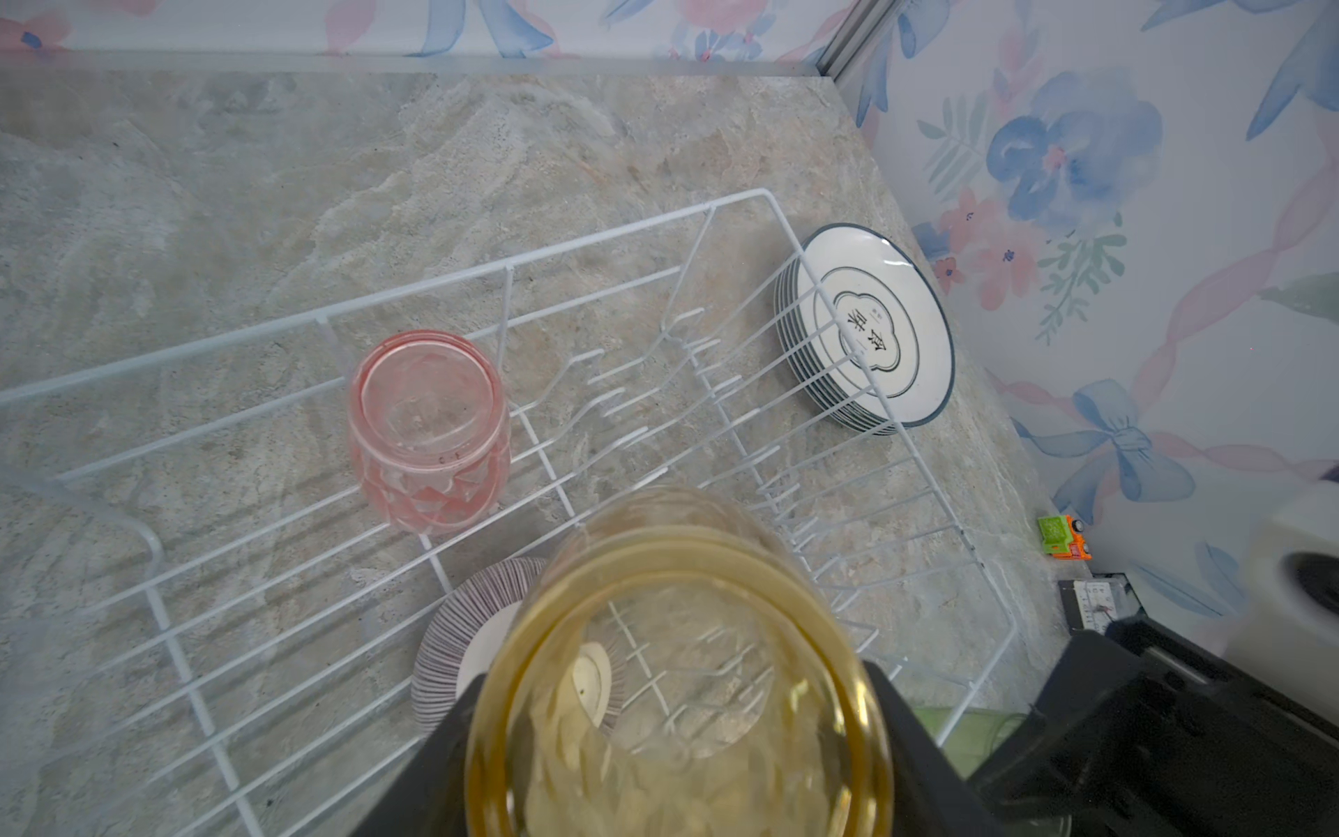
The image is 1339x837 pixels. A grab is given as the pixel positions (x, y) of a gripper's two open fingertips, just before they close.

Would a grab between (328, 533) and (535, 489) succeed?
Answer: No

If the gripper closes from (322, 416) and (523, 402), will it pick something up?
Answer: Yes

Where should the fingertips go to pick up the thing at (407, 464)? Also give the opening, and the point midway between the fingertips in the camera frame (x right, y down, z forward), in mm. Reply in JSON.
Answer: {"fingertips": [[321, 445], [524, 427]], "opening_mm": 89, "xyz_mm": [-111, 3, 229]}

